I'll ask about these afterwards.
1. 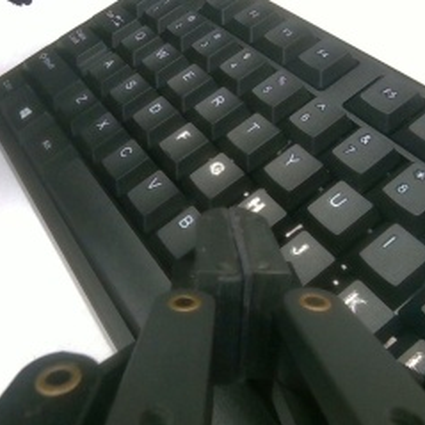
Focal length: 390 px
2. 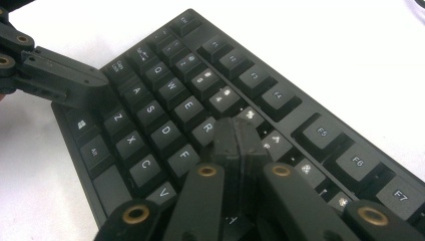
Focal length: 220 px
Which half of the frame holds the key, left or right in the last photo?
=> Left.
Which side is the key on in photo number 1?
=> Right.
